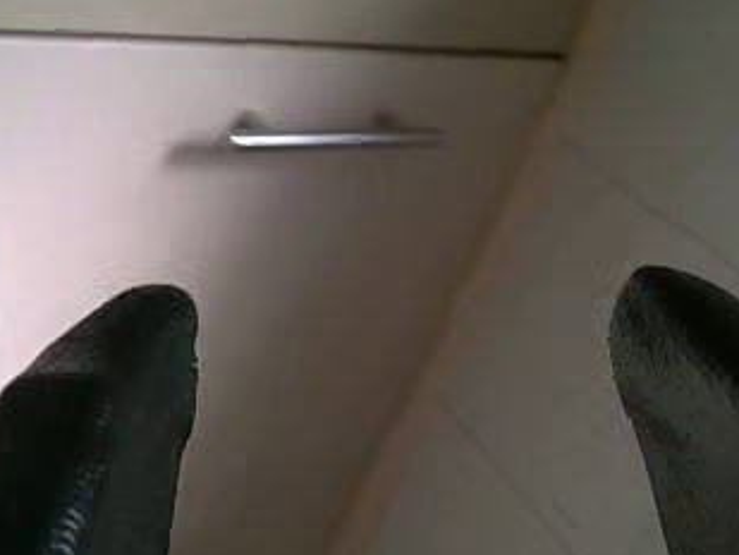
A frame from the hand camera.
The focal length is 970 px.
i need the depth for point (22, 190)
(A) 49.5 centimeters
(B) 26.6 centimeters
A
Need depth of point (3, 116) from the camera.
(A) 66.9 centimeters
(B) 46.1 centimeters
B
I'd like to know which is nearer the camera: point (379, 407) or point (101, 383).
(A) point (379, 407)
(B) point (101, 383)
B
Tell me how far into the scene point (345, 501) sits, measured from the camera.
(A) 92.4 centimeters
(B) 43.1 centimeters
A
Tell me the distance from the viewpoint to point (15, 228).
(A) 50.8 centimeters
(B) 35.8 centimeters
A
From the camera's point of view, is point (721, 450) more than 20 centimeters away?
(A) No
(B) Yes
A
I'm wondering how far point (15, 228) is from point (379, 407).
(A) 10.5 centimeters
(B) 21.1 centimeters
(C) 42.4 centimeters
C
